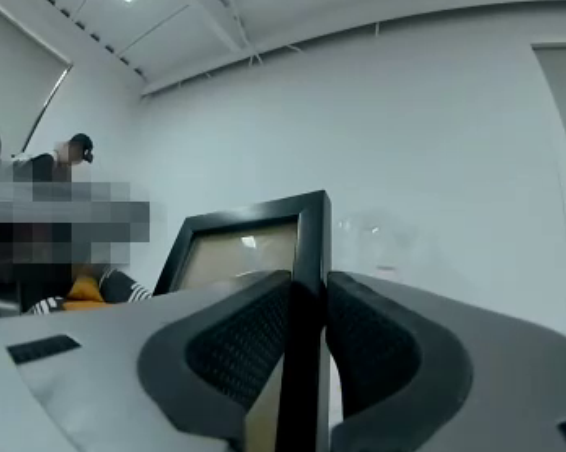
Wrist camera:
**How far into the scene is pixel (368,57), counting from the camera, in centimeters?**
Looks like 129.2 centimeters.

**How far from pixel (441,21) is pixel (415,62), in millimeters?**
Estimated: 424 millimeters.

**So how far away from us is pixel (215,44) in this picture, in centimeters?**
I'd estimate 197.1 centimeters.

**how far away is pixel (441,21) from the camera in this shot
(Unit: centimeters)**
I'd estimate 103.3 centimeters.

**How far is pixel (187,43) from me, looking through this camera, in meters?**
2.003 meters.

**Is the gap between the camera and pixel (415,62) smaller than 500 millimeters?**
no

